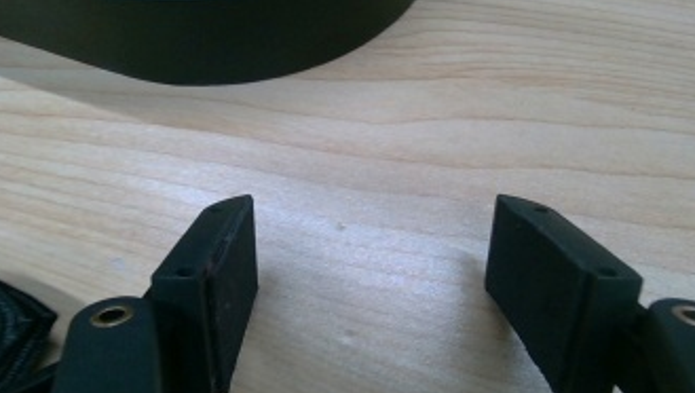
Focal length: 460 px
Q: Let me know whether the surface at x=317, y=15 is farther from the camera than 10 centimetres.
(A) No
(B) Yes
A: B
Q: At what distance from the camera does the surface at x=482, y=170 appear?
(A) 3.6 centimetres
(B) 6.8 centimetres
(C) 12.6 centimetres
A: C
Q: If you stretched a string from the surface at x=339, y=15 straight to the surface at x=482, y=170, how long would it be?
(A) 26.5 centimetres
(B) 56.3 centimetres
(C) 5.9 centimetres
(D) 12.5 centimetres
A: C
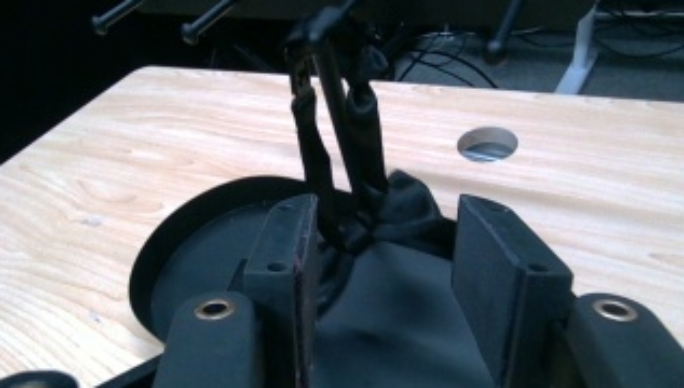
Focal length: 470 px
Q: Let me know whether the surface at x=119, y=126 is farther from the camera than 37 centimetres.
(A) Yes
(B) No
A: A
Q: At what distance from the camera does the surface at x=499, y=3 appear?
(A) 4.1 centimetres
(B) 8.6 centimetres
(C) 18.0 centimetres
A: C
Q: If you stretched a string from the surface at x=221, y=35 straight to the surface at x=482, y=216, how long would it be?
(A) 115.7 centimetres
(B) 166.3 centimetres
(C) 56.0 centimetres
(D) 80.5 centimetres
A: B
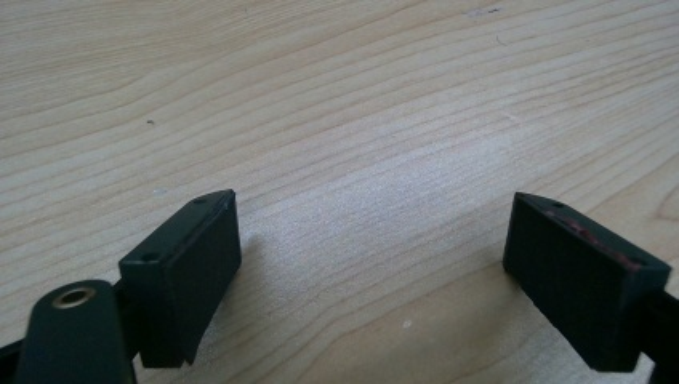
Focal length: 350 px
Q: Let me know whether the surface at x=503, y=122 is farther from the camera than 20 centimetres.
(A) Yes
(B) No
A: B
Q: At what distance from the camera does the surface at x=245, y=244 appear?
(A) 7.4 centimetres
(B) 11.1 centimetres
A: B
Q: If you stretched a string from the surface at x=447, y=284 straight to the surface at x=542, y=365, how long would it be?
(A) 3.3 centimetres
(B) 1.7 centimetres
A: A
